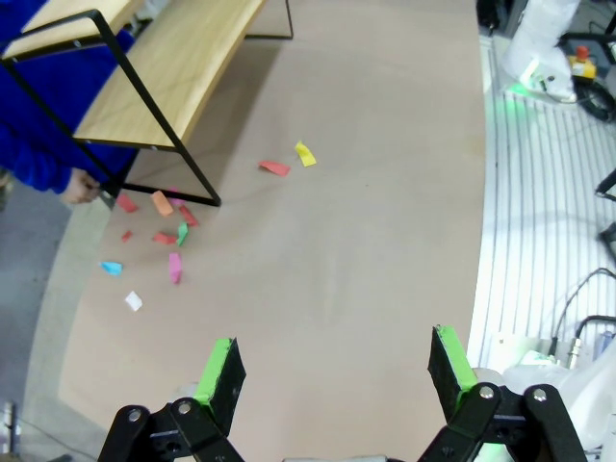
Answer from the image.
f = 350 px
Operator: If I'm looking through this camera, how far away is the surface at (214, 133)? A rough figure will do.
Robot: 23 in.
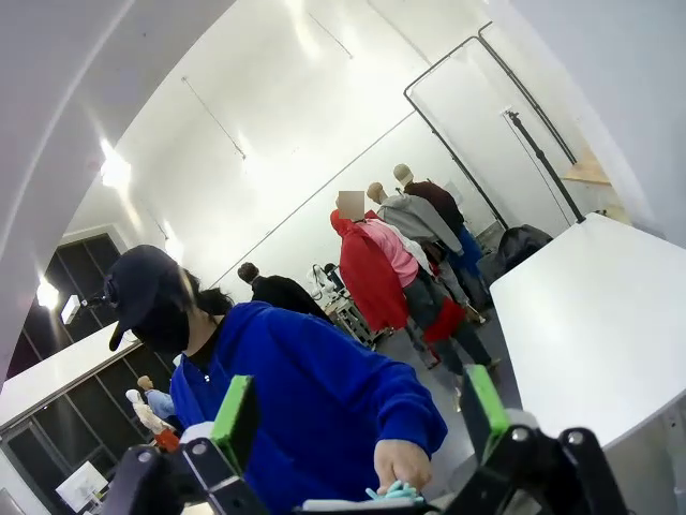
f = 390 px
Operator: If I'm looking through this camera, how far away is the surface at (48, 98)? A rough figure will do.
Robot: 44 in.
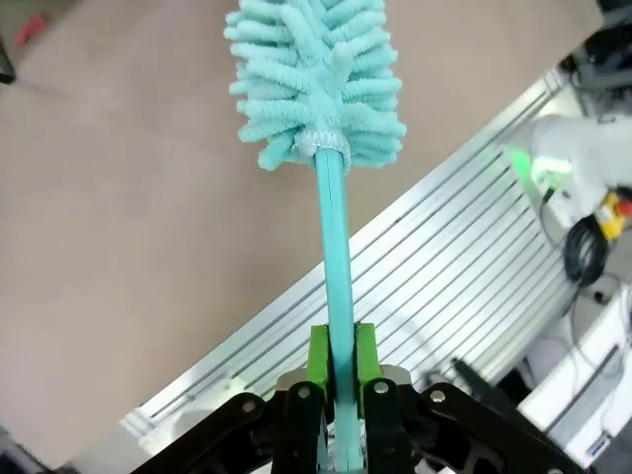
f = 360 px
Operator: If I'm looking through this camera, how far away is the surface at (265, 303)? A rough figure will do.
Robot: 15 in.
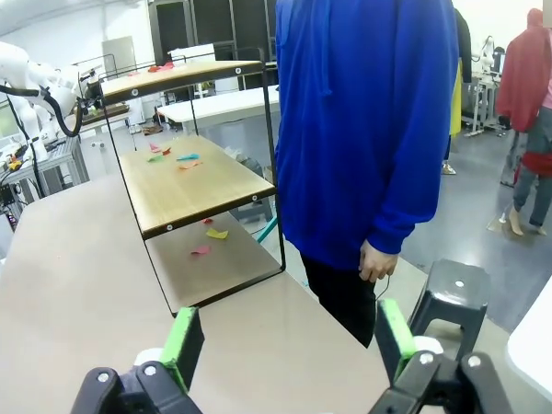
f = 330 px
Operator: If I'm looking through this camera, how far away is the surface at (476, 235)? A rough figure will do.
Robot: 74 in.
